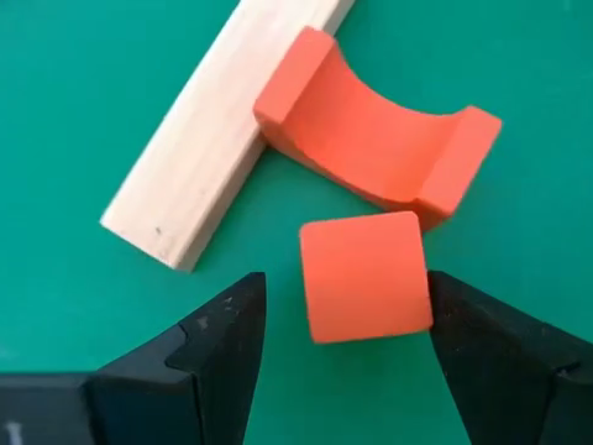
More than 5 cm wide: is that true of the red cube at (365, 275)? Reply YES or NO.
NO.
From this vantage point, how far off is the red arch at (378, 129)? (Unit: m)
0.123 m.
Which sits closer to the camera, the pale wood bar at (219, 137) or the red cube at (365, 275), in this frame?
The red cube.
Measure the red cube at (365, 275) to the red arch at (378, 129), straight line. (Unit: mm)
50 mm.
